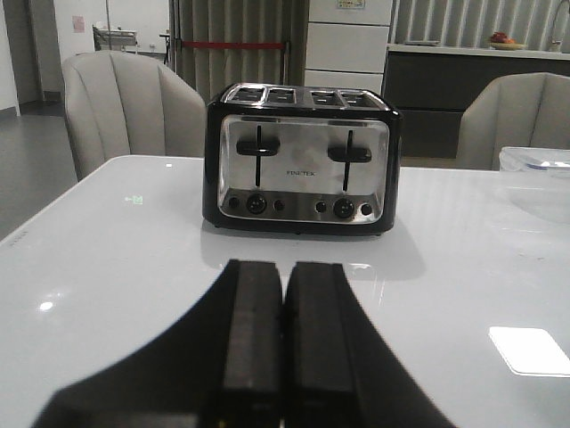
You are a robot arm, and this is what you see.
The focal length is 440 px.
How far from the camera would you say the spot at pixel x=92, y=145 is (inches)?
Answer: Roughly 56.0 in.
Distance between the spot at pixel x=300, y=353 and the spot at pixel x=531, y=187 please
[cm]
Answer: My estimate is 78.5 cm.
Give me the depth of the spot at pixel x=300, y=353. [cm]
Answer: Close to 7.8 cm.
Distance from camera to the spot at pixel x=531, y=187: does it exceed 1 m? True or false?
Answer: False.
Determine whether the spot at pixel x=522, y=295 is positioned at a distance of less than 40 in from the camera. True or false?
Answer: True.
